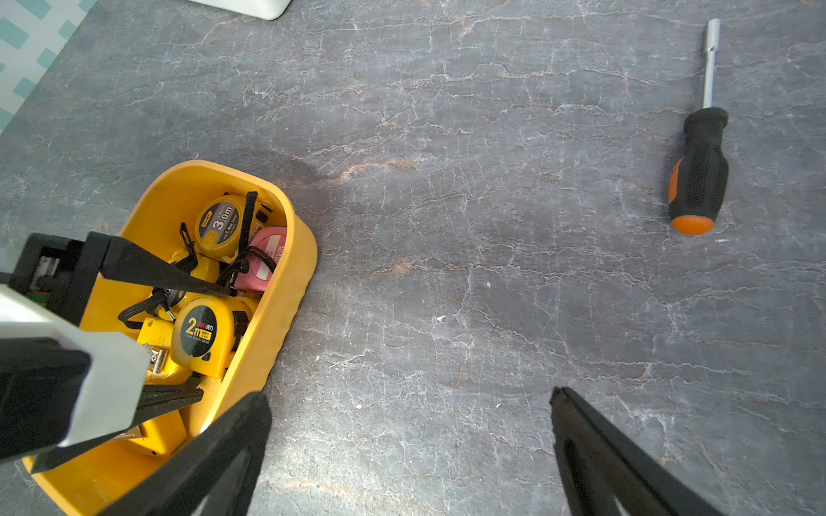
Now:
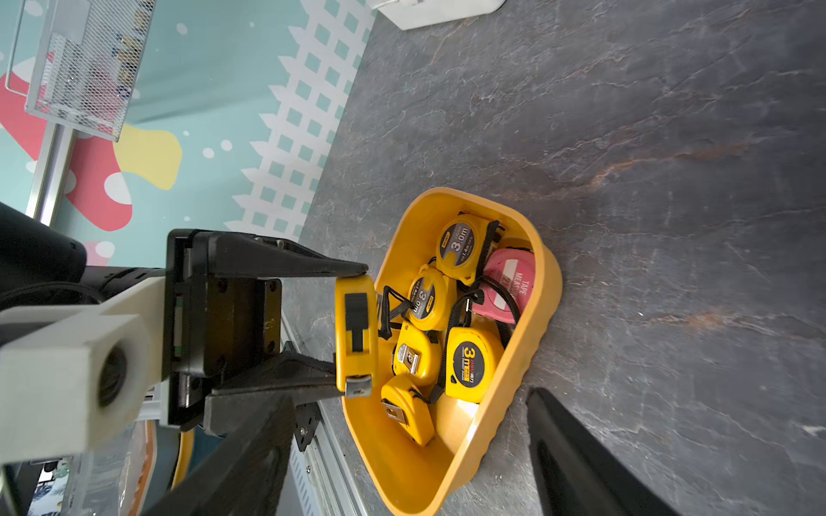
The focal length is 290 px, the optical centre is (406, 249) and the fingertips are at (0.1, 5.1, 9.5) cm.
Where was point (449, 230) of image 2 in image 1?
[211, 209]
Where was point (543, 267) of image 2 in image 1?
[293, 225]
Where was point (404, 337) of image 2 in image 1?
[146, 336]
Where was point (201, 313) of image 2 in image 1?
out of view
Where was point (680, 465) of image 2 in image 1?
[386, 366]
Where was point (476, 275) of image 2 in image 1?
[239, 251]
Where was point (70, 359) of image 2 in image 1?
out of view
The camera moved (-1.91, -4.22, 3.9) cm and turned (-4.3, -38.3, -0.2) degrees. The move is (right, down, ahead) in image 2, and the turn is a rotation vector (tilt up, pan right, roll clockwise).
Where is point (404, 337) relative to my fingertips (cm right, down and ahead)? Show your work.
In image 1: (146, 336)
Lens distortion: small
With the camera's turn undone = (146, 336) rotated by (4.3, 38.3, 0.2) degrees = (389, 293)
Shift in y = 293 − 337 = -44 px
Pixels from centre = 293 − 249 = 44 px
Depth = (focal length × move down − pixels from centre × move ahead) ÷ shift = (290 × (-4.22) − 44 × 3.9) ÷ (-44) = (-1223.8 − 171.6) ÷ (-44) = -1395.4 ÷ (-44) = 31.7 cm
Right of the camera ≈ -0.3 cm
Down from the camera ≈ 9.0 cm
Offset = (right, down, depth) − fingertips = (-0.3, 9.0, 31.7) − (0.1, 5.1, 9.5) = (-0.4, 3.9, 22.2) cm
If I closed now, would that point be between the fingertips? no
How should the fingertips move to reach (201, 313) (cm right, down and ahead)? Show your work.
In image 1: out of view, so can't triangulate
Depth by eye ≈ 15.0 cm
Right of the camera ≈ -10.7 cm
Down from the camera ≈ 3.1 cm
Offset = (right, down, depth) − fingertips = (-10.7, 3.1, 15.0) − (0.1, 5.1, 9.5) = (-10.8, -2.0, 5.5) cm
If I closed now, would that point be between the fingertips? no
